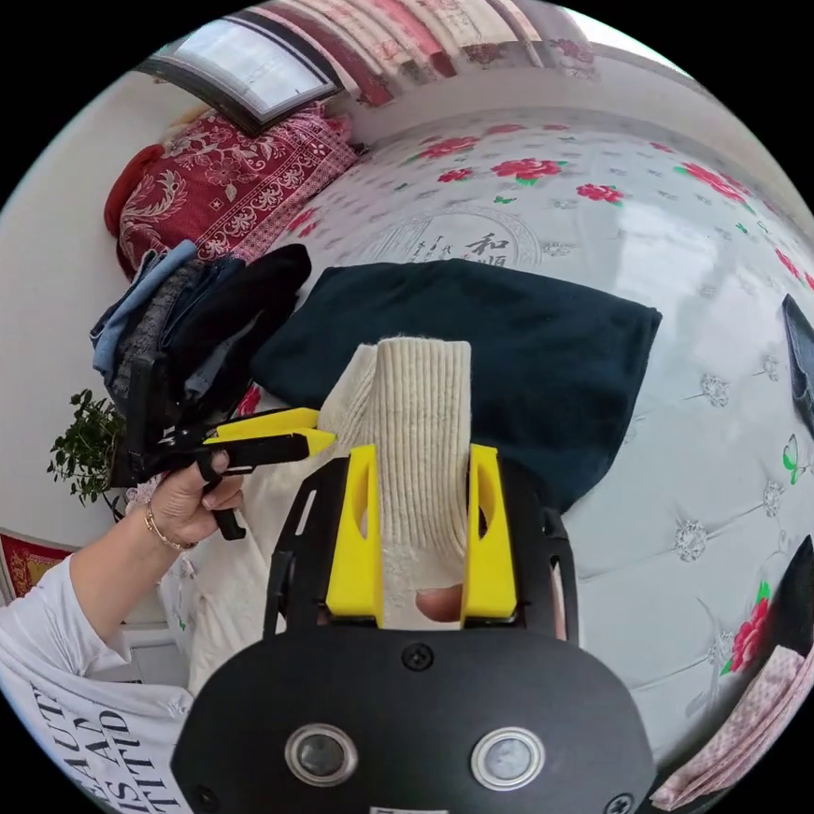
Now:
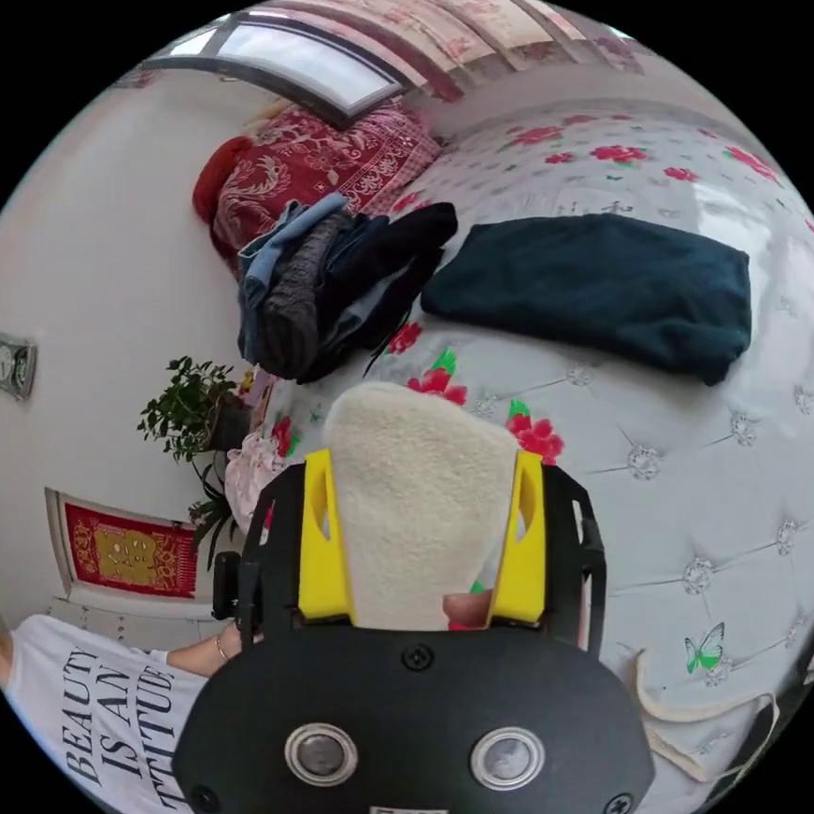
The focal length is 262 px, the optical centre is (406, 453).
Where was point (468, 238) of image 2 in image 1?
[315, 287]
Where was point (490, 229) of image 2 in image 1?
[335, 277]
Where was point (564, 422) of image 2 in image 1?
hidden
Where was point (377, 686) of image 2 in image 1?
on the gripper
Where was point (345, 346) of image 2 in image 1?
[203, 405]
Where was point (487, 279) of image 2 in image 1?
[307, 352]
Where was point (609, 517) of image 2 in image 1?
hidden
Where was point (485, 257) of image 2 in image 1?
[315, 319]
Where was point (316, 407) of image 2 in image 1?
hidden
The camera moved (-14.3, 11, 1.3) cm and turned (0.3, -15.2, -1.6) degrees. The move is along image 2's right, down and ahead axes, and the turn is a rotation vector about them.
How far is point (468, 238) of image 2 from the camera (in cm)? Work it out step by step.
Same point in image 1: (315, 287)
Lens distortion: too large to triangulate
Depth ≈ 35.1 cm
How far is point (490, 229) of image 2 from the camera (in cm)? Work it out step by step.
Same point in image 1: (335, 277)
Lens distortion: too large to triangulate
Depth ≈ 32.1 cm
